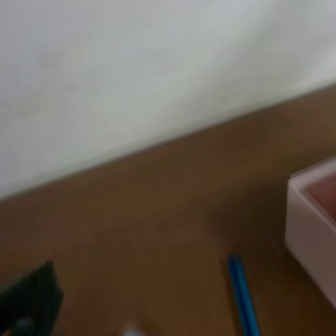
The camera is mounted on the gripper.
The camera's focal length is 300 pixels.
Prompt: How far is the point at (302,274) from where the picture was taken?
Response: about 282 mm

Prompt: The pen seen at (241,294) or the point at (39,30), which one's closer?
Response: the pen seen at (241,294)

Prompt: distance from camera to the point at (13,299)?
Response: about 79 mm

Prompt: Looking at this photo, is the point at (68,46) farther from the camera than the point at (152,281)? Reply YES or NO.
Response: YES

